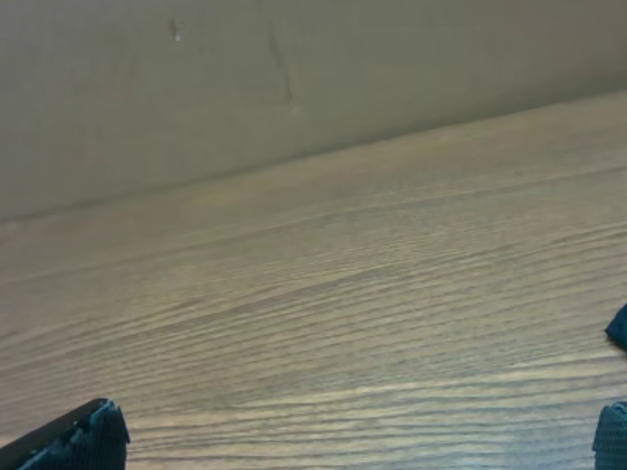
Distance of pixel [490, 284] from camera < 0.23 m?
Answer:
Nope.
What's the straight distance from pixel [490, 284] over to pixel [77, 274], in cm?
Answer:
approx 42.3 cm
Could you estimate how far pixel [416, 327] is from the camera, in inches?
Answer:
Pixel [416, 327] sits about 13.5 in away.
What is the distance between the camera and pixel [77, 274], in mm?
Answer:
It's 551 mm away.
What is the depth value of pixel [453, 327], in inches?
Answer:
It's 13.1 in away.
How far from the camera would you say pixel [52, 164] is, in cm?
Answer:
Looks like 67.6 cm.
